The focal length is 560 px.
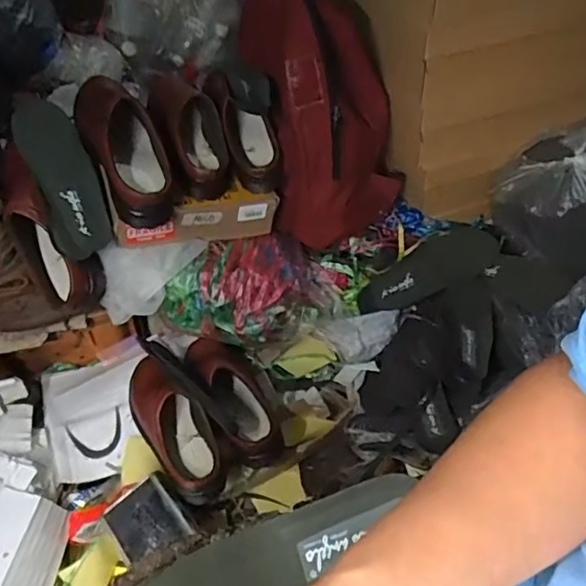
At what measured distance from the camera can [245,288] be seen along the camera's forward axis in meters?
0.920

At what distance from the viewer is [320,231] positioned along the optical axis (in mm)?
1020

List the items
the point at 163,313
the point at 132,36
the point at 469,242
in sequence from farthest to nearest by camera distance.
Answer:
the point at 132,36 → the point at 469,242 → the point at 163,313

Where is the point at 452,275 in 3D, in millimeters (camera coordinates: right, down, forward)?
(294, -33, 1033)

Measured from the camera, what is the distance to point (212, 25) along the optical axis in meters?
1.189

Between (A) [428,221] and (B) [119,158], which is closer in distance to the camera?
(B) [119,158]

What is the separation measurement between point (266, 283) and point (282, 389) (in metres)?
0.186

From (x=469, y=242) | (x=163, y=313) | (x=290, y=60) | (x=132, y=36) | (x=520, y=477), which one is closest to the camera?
(x=520, y=477)

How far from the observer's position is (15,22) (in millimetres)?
1007

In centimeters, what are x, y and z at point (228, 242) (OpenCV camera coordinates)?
(-10.5, -8.2, 92.1)

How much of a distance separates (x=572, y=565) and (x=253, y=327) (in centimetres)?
66.1

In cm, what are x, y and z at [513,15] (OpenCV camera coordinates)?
(29.8, -37.6, 76.0)

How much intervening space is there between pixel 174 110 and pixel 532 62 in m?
0.591

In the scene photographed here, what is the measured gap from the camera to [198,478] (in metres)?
0.800

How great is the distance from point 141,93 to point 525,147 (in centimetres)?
79.2

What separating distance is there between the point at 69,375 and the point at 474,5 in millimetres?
844

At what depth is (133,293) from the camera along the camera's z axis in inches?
34.65

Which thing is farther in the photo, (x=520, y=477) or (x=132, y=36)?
(x=132, y=36)

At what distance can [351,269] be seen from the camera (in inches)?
39.51

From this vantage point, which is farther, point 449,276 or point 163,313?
point 449,276

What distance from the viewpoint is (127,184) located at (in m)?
0.787

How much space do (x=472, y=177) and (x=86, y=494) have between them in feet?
2.686

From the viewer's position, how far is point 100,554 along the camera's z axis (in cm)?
86.3
